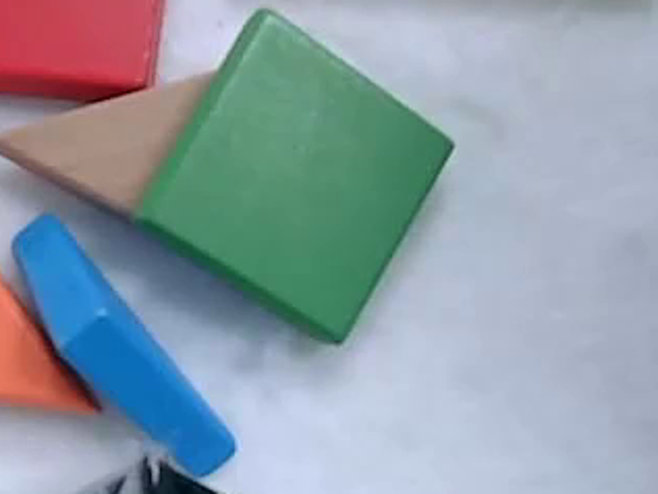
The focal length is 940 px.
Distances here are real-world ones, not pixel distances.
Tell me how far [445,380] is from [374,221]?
0.089ft

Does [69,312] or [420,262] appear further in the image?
[420,262]

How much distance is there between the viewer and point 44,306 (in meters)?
0.12

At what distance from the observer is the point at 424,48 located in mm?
157

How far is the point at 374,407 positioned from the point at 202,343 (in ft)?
0.09

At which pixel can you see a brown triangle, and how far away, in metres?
(90, 150), 0.139 metres

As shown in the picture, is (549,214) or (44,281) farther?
(549,214)

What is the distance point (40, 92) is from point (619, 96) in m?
0.09

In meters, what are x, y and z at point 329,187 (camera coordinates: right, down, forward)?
(0.000, -0.008, 0.135)

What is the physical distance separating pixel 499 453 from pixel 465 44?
65 mm

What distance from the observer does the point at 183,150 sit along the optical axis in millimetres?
132

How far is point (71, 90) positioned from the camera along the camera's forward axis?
0.477 feet

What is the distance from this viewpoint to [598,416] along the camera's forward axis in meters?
0.14

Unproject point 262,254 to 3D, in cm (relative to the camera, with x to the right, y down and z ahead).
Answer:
(-0.9, 0.1, 13.2)

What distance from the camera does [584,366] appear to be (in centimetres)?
14.5

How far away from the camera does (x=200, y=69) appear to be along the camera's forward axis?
154 millimetres

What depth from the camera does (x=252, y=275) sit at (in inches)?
5.15
